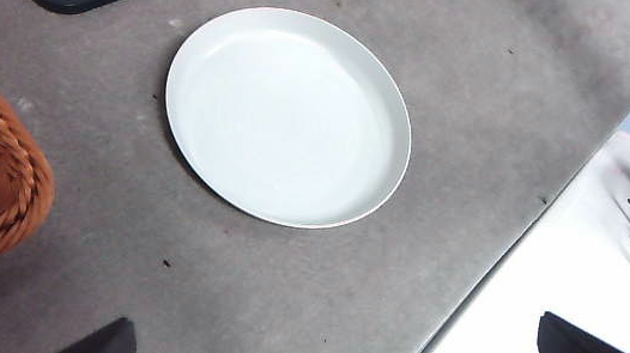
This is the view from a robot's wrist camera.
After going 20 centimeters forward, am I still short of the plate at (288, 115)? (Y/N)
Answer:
Y
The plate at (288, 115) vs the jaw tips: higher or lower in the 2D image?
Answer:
higher
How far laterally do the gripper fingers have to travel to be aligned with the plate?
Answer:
4.0 centimeters to the left
